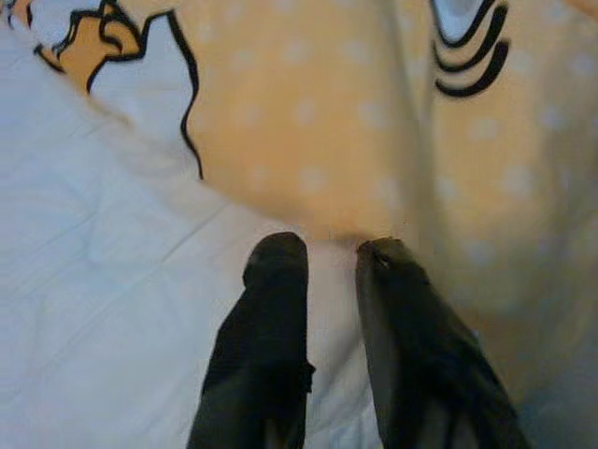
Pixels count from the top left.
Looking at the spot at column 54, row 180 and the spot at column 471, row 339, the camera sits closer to the spot at column 471, row 339.
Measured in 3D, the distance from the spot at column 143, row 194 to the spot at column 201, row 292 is 3 inches.
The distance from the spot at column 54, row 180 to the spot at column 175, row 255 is 5 inches.
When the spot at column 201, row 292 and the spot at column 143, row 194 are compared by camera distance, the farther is the spot at column 143, row 194.
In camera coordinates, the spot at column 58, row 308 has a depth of 9 inches.
